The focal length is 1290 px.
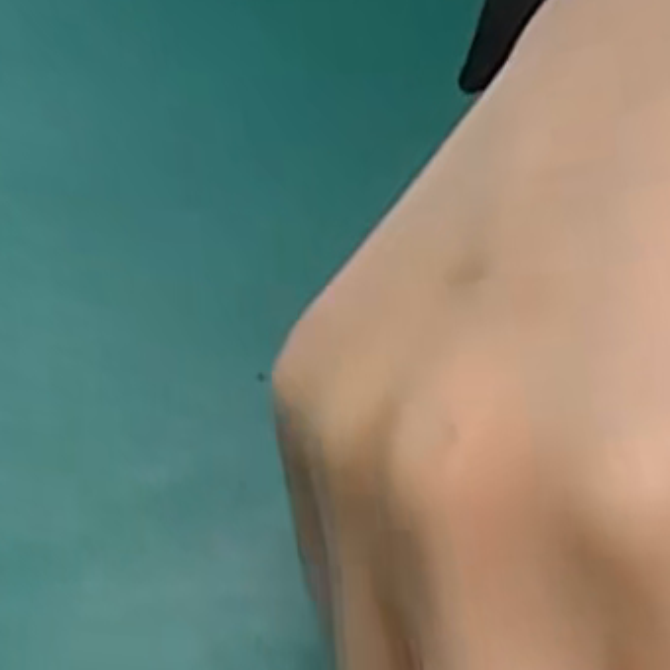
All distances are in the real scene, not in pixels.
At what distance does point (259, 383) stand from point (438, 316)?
0.466 meters

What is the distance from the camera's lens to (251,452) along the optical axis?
2.084ft

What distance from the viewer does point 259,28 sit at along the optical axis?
1.458 ft

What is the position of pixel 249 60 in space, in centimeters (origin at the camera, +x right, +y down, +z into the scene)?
(-3.1, -10.0, 46.5)

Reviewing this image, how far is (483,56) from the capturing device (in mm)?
194

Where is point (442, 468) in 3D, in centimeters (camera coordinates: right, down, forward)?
(1.0, 1.3, 12.6)

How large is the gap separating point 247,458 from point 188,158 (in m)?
0.174

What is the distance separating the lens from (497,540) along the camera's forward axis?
124 millimetres

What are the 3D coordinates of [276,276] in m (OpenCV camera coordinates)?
(-0.026, -0.026, 0.568)

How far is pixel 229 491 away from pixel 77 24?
0.257 metres

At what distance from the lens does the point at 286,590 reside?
662 millimetres

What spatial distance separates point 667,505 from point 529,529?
1.3 cm

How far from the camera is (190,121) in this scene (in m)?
0.507

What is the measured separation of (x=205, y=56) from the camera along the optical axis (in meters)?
0.472

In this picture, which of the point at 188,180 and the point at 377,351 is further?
the point at 188,180

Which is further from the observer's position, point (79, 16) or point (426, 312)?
point (79, 16)

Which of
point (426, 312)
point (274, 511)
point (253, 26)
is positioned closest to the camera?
point (426, 312)

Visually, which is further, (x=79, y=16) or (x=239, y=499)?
(x=239, y=499)

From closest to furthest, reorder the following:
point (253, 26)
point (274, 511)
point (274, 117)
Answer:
point (253, 26), point (274, 117), point (274, 511)

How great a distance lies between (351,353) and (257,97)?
0.346 metres

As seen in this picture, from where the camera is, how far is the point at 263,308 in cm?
58.2

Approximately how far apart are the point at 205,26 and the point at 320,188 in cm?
9.5

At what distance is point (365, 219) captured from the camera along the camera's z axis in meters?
0.548
